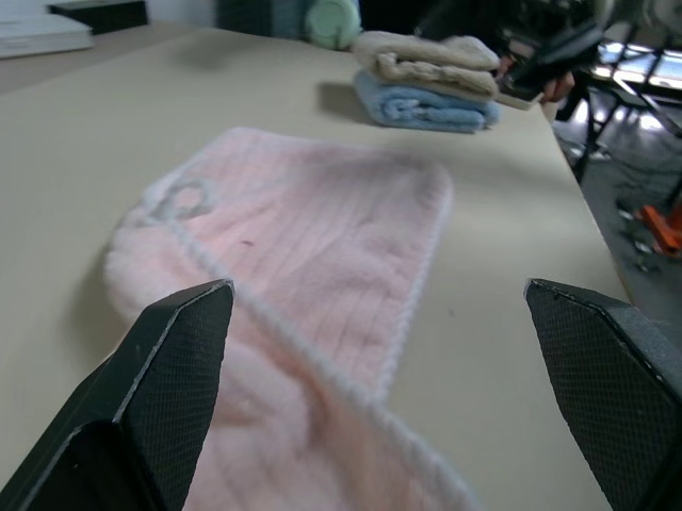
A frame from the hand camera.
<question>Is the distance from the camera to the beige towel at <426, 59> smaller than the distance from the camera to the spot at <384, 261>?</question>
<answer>No.</answer>
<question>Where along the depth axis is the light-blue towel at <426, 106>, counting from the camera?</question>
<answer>49.3cm.</answer>
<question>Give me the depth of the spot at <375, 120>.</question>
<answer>49.2cm.</answer>
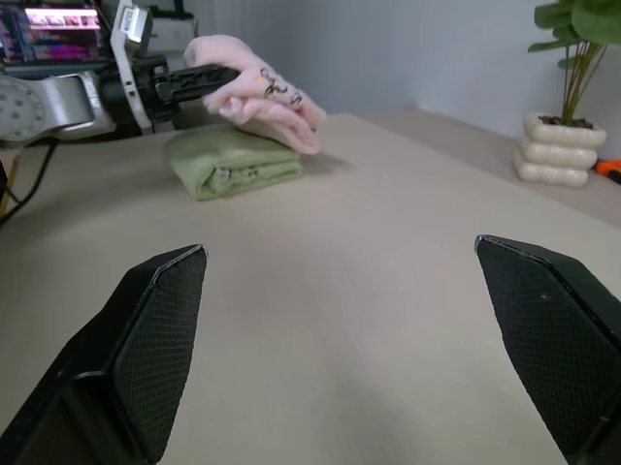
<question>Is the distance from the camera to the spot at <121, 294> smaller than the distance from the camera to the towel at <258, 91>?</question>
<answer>Yes.</answer>
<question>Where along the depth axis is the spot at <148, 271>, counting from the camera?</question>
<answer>7.4cm.</answer>
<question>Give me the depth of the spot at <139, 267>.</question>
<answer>7.7cm.</answer>
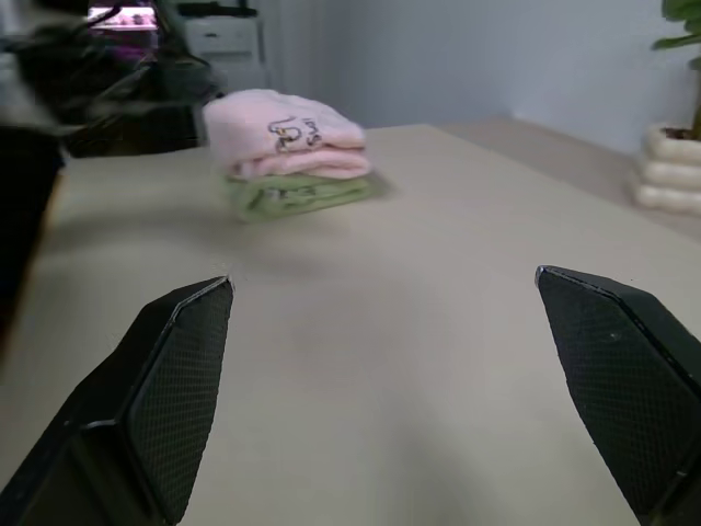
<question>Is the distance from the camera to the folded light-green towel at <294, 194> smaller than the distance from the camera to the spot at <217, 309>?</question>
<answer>No.</answer>
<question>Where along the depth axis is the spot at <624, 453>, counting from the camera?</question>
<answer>7.0cm.</answer>
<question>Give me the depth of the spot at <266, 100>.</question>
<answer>48.4cm.</answer>
